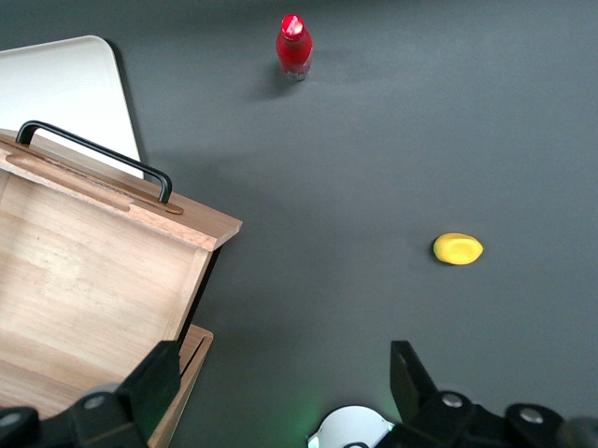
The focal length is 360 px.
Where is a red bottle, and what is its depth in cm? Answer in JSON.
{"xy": [293, 41], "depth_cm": 45.5}
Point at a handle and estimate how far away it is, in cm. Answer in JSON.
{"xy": [28, 130], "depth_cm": 37.7}
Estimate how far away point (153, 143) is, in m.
0.64
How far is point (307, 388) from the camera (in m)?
0.73
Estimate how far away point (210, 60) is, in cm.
61.2
